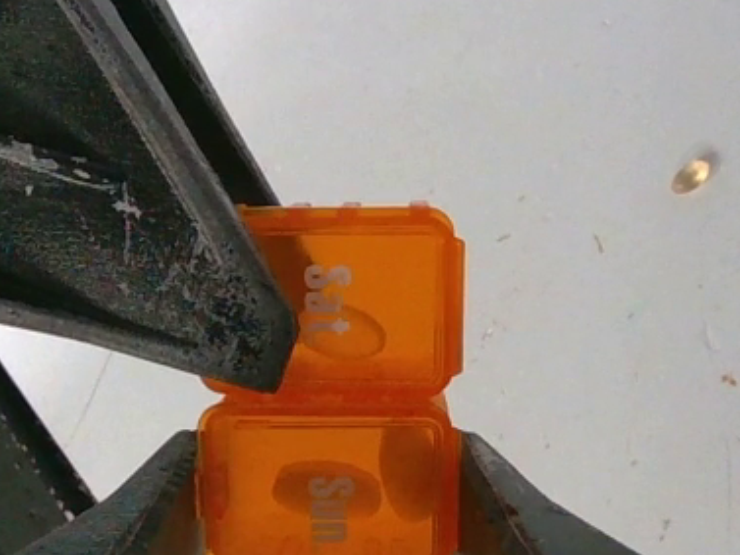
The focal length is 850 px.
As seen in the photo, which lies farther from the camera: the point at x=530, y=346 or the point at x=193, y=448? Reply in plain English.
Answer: Looking at the point at x=530, y=346 and the point at x=193, y=448, the one further back is the point at x=530, y=346.
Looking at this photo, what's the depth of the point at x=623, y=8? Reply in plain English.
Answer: Judging by eye, the point at x=623, y=8 is 0.35 m from the camera.
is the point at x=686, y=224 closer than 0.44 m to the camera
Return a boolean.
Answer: True
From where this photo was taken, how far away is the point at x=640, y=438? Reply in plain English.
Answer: From the lens, the point at x=640, y=438 is about 0.32 m away.
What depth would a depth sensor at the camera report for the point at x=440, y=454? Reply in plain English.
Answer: The estimated depth of the point at x=440, y=454 from the camera is 0.13 m.
